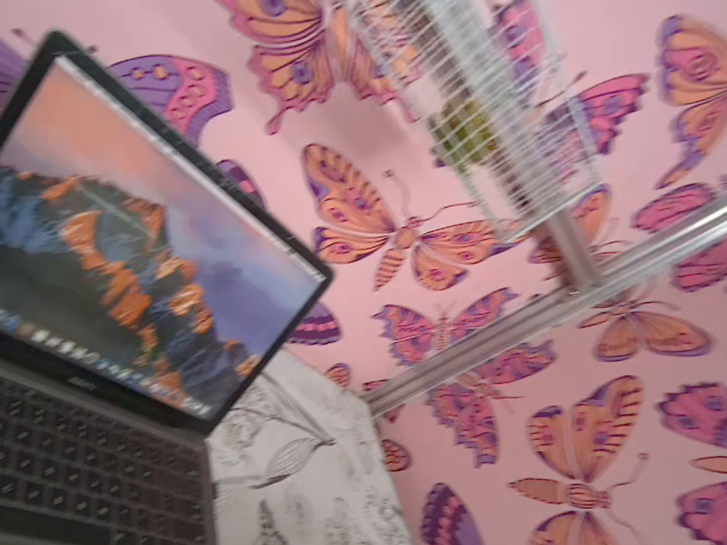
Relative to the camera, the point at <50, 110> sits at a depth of 27 centimeters.
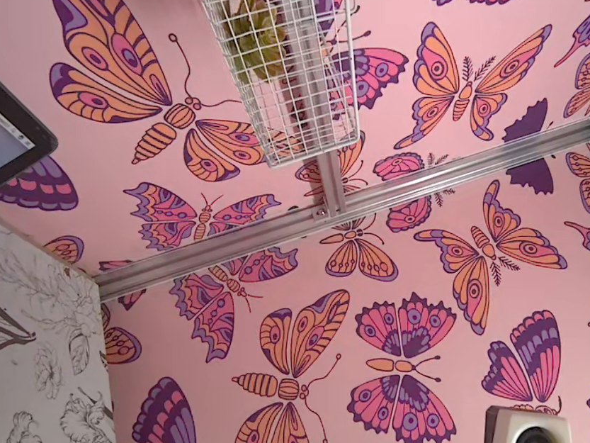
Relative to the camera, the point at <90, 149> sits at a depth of 65 centimeters.
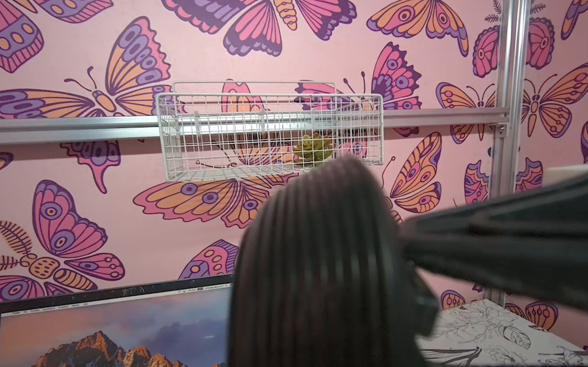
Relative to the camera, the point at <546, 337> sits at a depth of 50 centimeters.
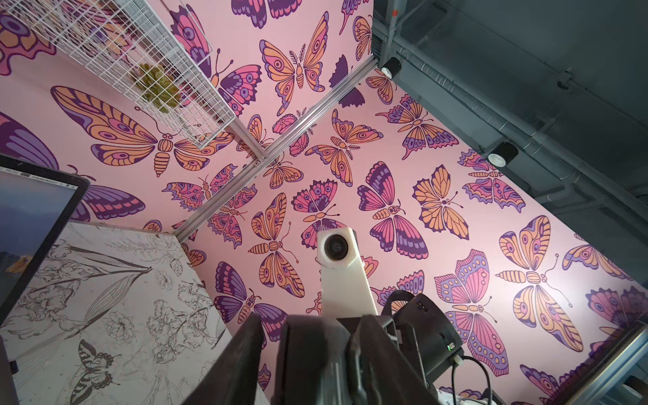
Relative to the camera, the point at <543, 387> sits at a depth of 55 centimeters.
